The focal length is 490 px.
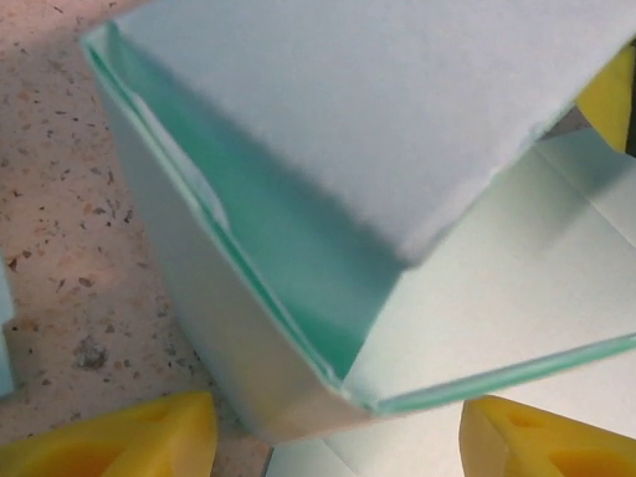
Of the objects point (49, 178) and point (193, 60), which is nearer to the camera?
point (193, 60)

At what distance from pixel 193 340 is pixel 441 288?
8.3cm

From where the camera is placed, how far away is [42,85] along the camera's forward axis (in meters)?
0.15

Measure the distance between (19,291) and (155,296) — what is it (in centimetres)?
3.5

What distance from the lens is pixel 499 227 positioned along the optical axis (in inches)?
6.99

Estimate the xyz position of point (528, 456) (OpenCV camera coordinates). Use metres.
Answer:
(0.029, 0.030, 0.065)

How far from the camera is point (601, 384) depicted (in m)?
0.17

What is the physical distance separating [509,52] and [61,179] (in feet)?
0.43

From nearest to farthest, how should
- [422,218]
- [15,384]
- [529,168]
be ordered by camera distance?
1. [422,218]
2. [15,384]
3. [529,168]

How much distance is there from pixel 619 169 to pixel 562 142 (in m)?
0.03

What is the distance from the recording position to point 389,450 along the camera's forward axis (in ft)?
0.47

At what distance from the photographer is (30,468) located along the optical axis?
2.52 inches

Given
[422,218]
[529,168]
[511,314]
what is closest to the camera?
[422,218]

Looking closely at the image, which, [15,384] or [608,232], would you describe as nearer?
[15,384]

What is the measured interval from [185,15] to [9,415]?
0.12m

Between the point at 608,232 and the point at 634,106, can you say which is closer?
the point at 634,106

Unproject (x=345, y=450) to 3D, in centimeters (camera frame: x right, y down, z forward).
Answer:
(0.8, 6.1, 13.9)

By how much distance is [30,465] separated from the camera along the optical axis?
0.212 feet

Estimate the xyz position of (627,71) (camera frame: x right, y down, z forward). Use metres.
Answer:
(0.087, -0.047, 0.132)

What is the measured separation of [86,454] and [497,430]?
6.2 centimetres

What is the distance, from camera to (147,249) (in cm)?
14.2

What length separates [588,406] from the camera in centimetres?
16.4

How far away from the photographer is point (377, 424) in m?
0.14
